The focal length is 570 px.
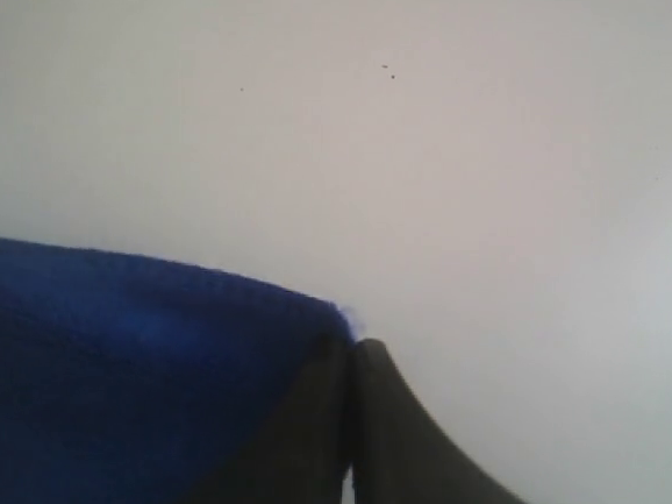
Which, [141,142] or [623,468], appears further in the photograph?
[141,142]

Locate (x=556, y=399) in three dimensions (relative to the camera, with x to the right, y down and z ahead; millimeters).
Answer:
(67, 45, 176)

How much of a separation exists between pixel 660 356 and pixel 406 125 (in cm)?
12.1

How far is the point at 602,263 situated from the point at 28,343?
0.189 m

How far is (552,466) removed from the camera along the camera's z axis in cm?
16.7

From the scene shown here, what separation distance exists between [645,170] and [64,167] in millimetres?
220

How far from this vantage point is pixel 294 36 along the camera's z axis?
0.252 meters

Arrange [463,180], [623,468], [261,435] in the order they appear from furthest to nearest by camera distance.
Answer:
[463,180]
[623,468]
[261,435]

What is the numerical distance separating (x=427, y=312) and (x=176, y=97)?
0.444 ft

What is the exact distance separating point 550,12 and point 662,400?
17.5 cm

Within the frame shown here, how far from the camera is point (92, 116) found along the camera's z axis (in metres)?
0.231

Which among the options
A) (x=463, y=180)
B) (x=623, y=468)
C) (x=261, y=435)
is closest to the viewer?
(x=261, y=435)

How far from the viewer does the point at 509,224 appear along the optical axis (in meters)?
0.205

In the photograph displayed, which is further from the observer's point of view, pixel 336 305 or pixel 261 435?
pixel 336 305

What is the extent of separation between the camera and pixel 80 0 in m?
0.264

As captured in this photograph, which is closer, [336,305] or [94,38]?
[336,305]

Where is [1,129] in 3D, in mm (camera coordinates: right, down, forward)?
(-131, -48, 228)

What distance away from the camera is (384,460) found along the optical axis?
0.245ft

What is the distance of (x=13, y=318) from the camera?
184 millimetres

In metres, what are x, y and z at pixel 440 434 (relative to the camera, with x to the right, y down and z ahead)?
(0.015, 0.026, 0.083)

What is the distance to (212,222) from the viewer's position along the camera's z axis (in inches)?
8.15

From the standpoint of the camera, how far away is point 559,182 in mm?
213

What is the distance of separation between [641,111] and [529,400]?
5.19 inches
